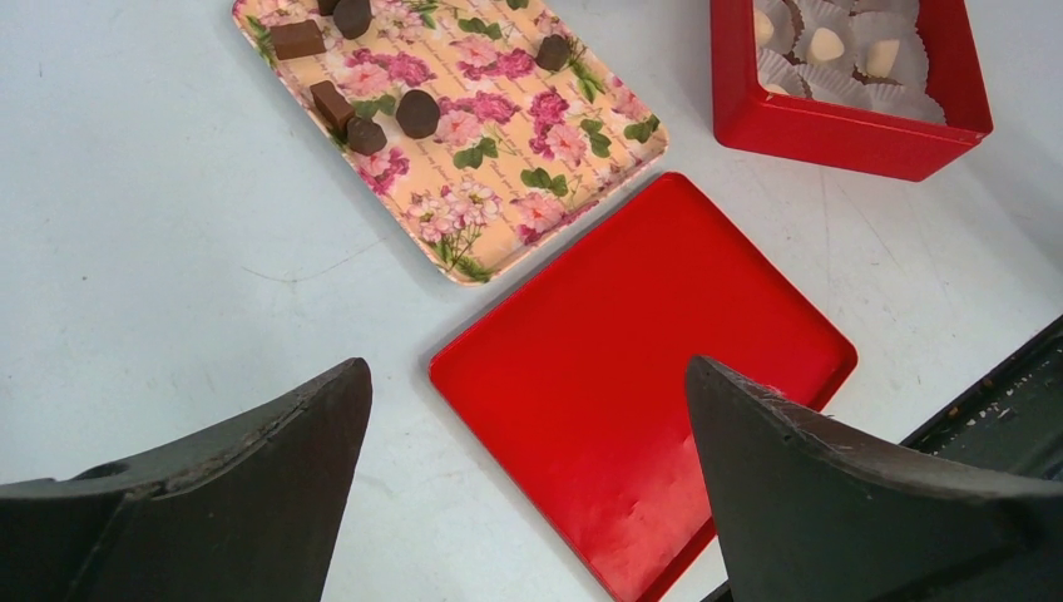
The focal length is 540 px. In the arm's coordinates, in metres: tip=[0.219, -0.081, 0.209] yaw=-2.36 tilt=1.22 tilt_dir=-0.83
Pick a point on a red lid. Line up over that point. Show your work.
Red lid: pixel (559, 376)
Going straight down, the gripper lands at: (485, 436)
Gap right in the image ≈ 0.048 m
Gap up in the image ≈ 0.040 m
Image right, in the arm's axes = (cos(yaw), sin(yaw)) = (cos(-2.36), sin(-2.36)) = (-0.710, -0.704)
Image up, in the arm's axes = (-sin(yaw), cos(yaw)) = (0.704, -0.710)
Move = gap right * image right + gap up * image up = 0.048 * (-0.710, -0.704) + 0.040 * (0.704, -0.710) = (-0.006, -0.062) m
New position = tip + move = (0.219, -0.081) + (-0.006, -0.062) = (0.213, -0.143) m
Length of the move = sqrt((-0.006)^2 + (-0.062)^2) = 0.062 m
Lined up before moving (within 0.02 m)? 0.062 >= 0.02, so no
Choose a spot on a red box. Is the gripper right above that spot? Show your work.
Red box: pixel (784, 126)
Going straight down, the gripper lands at: (485, 436)
Gap right in the image ≈ 0.219 m
Gap up in the image ≈ 0.232 m
Image right, in the arm's axes = (cos(yaw), sin(yaw)) = (cos(-2.36), sin(-2.36)) = (-0.710, -0.704)
Image up, in the arm's axes = (-sin(yaw), cos(yaw)) = (0.704, -0.710)
Move = gap right * image right + gap up * image up = 0.219 * (-0.710, -0.704) + 0.232 * (0.704, -0.710) = (0.008, -0.319) m
New position = tip + move = (0.219, -0.081) + (0.008, -0.319) = (0.227, -0.400) m
Length of the move = sqrt(0.008^2 + (-0.319)^2) = 0.319 m
Lined up (within 0.02 m)? 0.319 >= 0.02, so no
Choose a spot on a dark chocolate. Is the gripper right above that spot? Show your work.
Dark chocolate: pixel (419, 109)
Going straight down, the gripper lands at: (485, 436)
Gap right in the image ≈ -0.056 m
Gap up in the image ≈ 0.225 m
Image right, in the arm's axes = (cos(yaw), sin(yaw)) = (cos(-2.36), sin(-2.36)) = (-0.710, -0.704)
Image up, in the arm's axes = (-sin(yaw), cos(yaw)) = (0.704, -0.710)
Move = gap right * image right + gap up * image up = -0.056 * (-0.710, -0.704) + 0.225 * (0.704, -0.710) = (0.198, -0.120) m
New position = tip + move = (0.219, -0.081) + (0.198, -0.120) = (0.417, -0.201) m
Length of the move = sqrt(0.198^2 + (-0.120)^2) = 0.232 m
Lined up (within 0.02 m)? 0.232 >= 0.02, so no
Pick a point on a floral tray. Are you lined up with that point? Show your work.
Floral tray: pixel (548, 137)
Going straight down, the gripper lands at: (485, 436)
Gap right in the image ≈ 0.041 m
Gap up in the image ≈ 0.226 m
Image right, in the arm's axes = (cos(yaw), sin(yaw)) = (cos(-2.36), sin(-2.36)) = (-0.710, -0.704)
Image up, in the arm's axes = (-sin(yaw), cos(yaw)) = (0.704, -0.710)
Move = gap right * image right + gap up * image up = 0.041 * (-0.710, -0.704) + 0.226 * (0.704, -0.710) = (0.130, -0.189) m
New position = tip + move = (0.219, -0.081) + (0.130, -0.189) = (0.349, -0.270) m
Length of the move = sqrt(0.130^2 + (-0.189)^2) = 0.229 m
Lined up (within 0.02 m)? 0.229 >= 0.02, so no
